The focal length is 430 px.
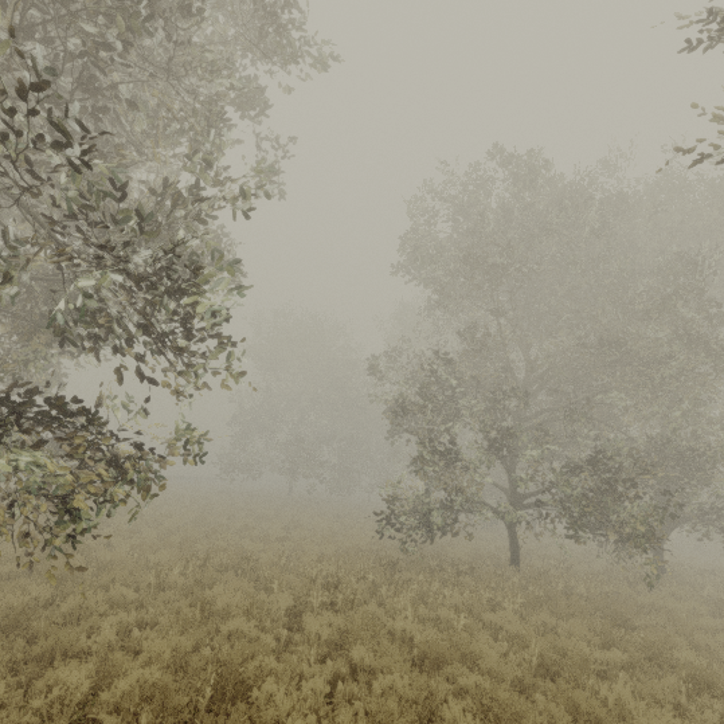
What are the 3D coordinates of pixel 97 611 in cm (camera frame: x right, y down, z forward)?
(-447, 423, 693)

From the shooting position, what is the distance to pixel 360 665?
630cm

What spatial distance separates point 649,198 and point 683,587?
14.3 metres

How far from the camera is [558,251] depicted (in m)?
15.2

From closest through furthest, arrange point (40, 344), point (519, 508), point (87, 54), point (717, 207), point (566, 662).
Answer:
point (87, 54)
point (566, 662)
point (40, 344)
point (519, 508)
point (717, 207)

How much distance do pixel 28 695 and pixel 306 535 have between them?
1257 cm

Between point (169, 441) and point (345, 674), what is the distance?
173 inches

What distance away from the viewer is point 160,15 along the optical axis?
548 centimetres

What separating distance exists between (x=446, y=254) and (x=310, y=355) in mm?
24315

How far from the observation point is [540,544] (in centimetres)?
2199

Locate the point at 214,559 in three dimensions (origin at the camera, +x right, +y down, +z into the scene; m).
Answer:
(-3.72, 4.98, 10.45)

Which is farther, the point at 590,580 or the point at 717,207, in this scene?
the point at 717,207

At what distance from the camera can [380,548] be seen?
1480 cm

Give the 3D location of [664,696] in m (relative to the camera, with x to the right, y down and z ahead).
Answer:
(4.37, 4.85, 6.00)

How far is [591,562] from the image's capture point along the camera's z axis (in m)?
18.8

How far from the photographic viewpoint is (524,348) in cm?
1663

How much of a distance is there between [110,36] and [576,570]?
19.1m

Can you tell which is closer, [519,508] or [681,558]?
[519,508]

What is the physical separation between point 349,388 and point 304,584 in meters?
26.4

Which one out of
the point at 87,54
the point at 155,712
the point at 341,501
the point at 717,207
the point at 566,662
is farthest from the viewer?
the point at 341,501

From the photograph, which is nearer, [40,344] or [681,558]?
[40,344]
